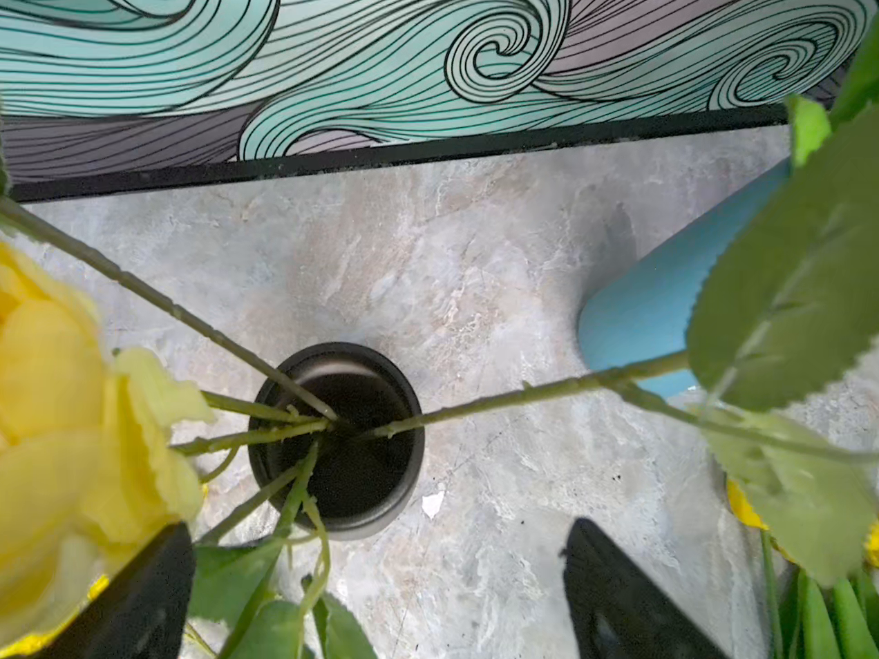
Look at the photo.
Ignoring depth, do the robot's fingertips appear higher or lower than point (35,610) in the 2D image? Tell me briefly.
In the 2D image, the robot's fingertips appear higher than point (35,610).
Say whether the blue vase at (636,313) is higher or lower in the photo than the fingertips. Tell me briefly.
In the photo, the blue vase at (636,313) appears higher than the fingertips.
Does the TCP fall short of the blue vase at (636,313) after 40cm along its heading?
no
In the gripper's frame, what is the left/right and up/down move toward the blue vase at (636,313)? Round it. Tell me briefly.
You'd move 19cm to the right and 9cm down.
